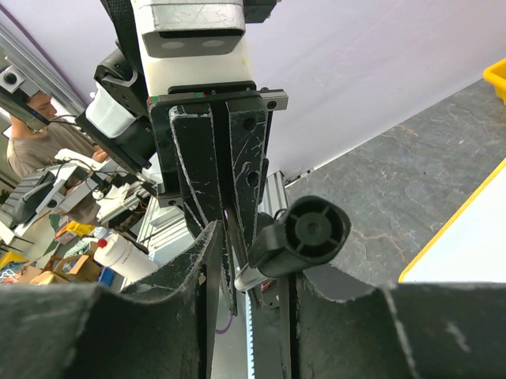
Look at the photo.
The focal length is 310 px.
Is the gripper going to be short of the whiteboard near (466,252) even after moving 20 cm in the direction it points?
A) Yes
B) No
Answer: B
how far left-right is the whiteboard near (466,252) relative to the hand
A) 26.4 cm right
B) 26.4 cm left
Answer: A
